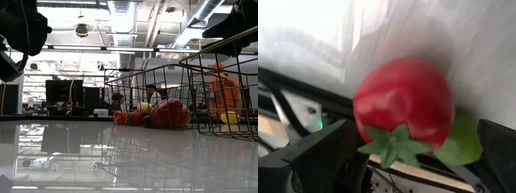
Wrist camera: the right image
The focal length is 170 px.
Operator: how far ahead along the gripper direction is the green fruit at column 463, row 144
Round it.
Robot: 2 cm
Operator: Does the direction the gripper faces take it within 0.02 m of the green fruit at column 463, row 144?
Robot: no
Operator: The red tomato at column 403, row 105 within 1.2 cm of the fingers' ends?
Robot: no
